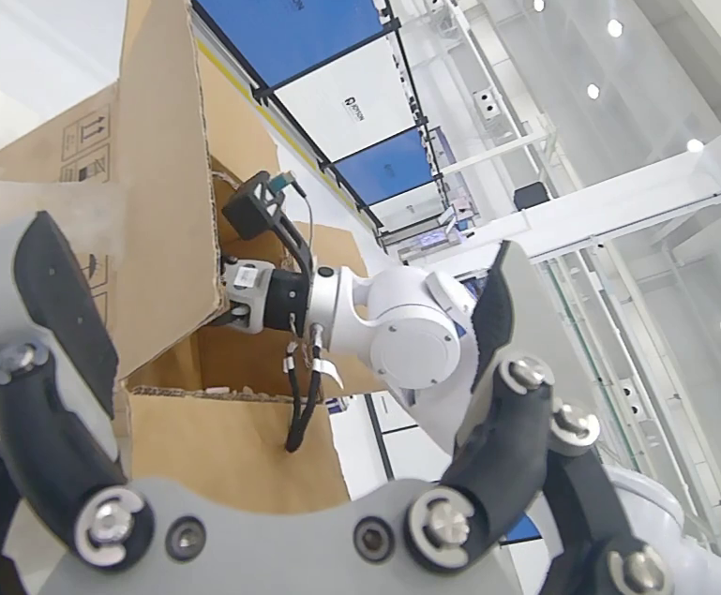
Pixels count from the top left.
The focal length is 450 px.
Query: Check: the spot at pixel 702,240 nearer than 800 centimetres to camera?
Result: yes
